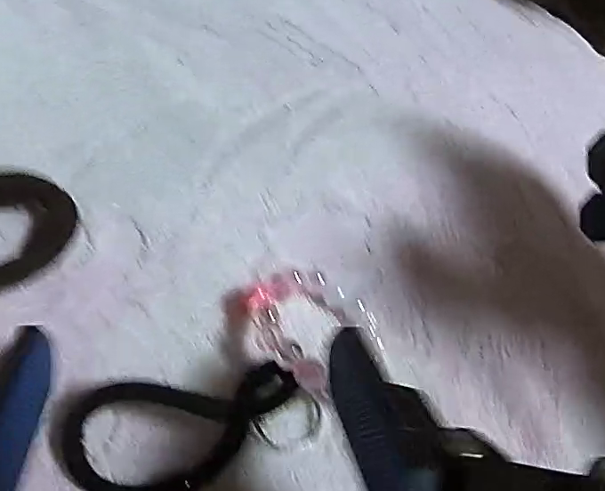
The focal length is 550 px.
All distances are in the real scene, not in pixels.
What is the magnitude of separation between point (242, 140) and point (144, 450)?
0.131 meters

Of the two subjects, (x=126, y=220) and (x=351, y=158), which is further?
(x=351, y=158)

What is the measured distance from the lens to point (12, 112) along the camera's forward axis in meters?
0.199

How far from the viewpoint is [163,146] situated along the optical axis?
0.204 meters

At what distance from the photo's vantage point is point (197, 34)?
11.04 inches

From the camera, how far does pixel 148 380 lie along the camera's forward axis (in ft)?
0.467

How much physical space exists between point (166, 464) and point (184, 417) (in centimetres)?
1.4

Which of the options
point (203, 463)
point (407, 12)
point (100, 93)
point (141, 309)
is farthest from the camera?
point (407, 12)

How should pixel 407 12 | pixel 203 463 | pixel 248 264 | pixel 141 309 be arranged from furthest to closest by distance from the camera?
pixel 407 12
pixel 248 264
pixel 141 309
pixel 203 463

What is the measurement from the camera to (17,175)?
0.508ft

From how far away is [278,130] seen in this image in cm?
23.0

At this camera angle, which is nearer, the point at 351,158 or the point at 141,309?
the point at 141,309

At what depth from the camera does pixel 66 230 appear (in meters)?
0.154

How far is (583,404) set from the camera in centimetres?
17.6

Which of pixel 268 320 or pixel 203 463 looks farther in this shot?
pixel 268 320

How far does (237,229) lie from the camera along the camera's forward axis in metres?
0.184

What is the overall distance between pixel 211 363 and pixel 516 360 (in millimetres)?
106

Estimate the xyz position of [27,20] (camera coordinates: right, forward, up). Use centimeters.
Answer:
(-14.8, 25.6, 12.4)

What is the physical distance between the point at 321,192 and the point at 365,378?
0.374 feet

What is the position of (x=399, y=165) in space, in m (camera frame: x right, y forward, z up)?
(0.043, 0.235, 0.034)

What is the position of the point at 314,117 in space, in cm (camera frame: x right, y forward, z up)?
(0.6, 24.4, 5.7)

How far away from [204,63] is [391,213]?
4.80 inches

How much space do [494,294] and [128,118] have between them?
6.36 inches
